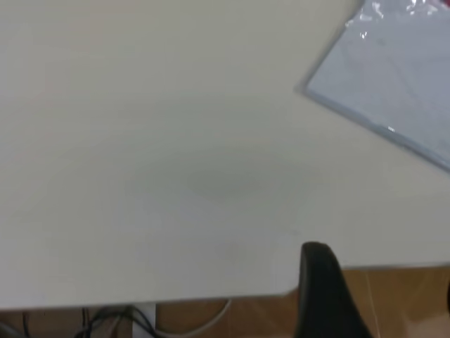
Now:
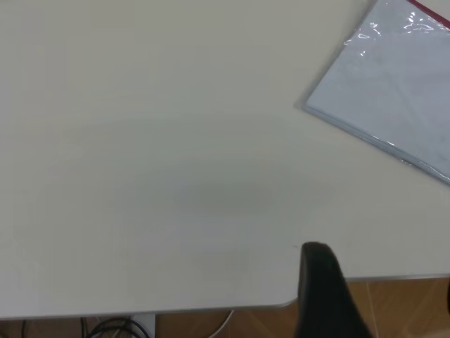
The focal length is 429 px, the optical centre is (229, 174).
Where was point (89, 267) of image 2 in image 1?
[89, 257]
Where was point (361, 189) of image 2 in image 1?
[361, 175]
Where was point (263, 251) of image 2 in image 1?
[263, 239]
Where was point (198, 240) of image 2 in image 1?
[198, 229]
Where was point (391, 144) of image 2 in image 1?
[392, 129]
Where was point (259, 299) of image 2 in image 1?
[259, 287]
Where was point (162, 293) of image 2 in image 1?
[162, 282]
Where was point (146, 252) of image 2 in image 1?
[146, 241]
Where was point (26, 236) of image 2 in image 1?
[24, 227]
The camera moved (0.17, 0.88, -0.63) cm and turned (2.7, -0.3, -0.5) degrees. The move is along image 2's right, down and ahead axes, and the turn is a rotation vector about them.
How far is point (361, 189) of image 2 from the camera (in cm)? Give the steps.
In image 1: (361, 175)
Lens distortion: small
Corrected for the turn = (361, 175) rotated by (-2.7, 0.3, 0.5) degrees = (364, 196)
Shift in y = 196 - 189 = 7 px, too small to triangulate
Depth ≈ 51.4 cm
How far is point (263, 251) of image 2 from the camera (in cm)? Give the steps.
In image 1: (263, 239)
Lens distortion: small
Corrected for the turn = (263, 239) rotated by (-2.7, 0.3, 0.5) degrees = (265, 260)
Shift in y = 260 - 251 = 9 px, too small to triangulate
Depth ≈ 47.9 cm
